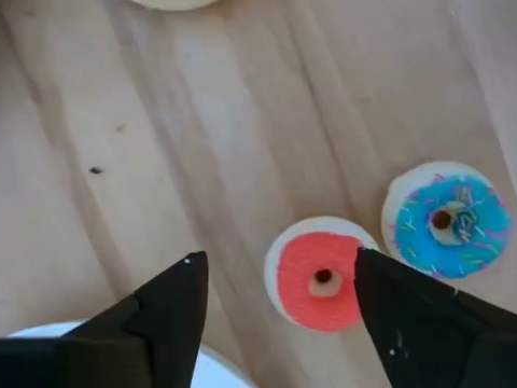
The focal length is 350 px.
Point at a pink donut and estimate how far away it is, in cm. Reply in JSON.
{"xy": [319, 287], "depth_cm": 14.5}
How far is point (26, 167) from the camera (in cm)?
16.3
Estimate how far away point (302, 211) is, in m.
0.158
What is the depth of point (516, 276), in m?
0.155
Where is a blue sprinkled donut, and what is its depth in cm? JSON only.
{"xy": [446, 222], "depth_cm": 14.2}
